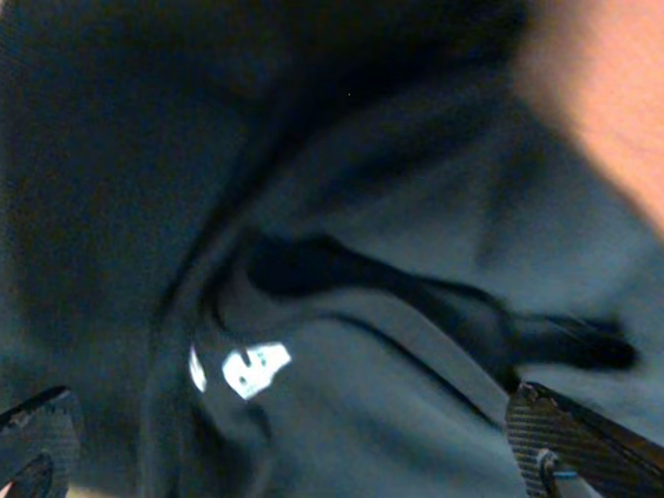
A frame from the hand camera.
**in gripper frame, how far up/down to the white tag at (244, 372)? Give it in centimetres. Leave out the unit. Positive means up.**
-3

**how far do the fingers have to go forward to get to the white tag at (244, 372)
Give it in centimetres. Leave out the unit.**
4

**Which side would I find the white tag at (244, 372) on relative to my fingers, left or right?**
left

